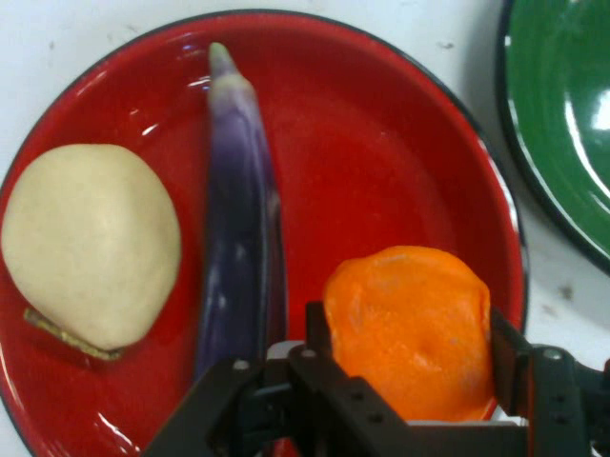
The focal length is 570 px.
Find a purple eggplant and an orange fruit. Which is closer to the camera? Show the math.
Purple eggplant: pixel (242, 321), depth: about 24.9 cm
Orange fruit: pixel (407, 307), depth: about 16.5 cm
Comparison: 16.5 < 24.9
Answer: orange fruit
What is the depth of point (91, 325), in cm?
24.3
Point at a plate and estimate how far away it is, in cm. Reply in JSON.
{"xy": [384, 164], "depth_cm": 27.6}
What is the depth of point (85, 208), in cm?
23.8
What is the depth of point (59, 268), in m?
0.237
